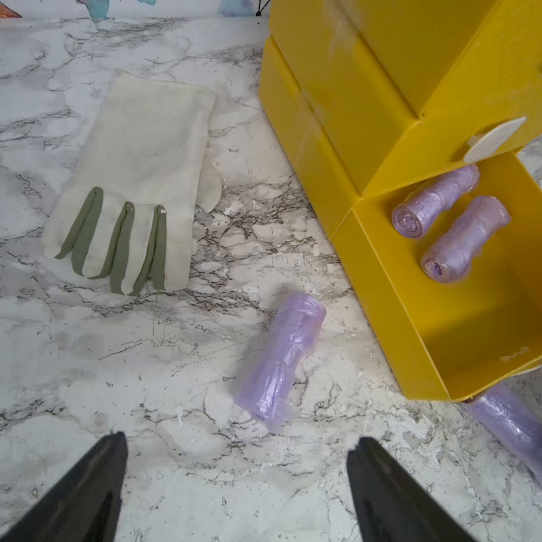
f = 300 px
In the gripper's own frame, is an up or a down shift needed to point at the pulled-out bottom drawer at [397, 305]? Down.
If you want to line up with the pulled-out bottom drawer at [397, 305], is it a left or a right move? Right!
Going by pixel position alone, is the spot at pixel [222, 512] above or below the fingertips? Below.
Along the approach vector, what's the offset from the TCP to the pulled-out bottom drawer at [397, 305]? 0.146 metres forward.
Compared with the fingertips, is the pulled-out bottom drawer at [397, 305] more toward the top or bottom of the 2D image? Top.
